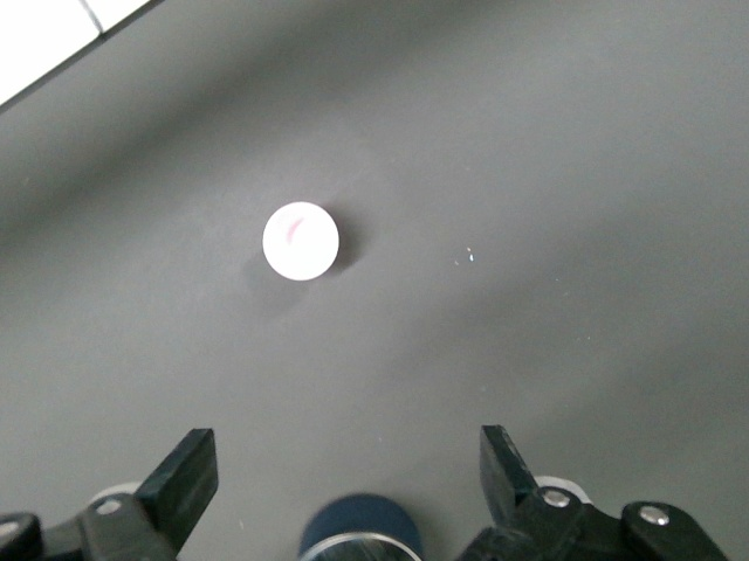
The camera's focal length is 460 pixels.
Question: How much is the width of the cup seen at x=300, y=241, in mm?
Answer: Approximately 78 millimeters.

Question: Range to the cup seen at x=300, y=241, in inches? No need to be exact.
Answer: The cup seen at x=300, y=241 sits about 19 inches away.

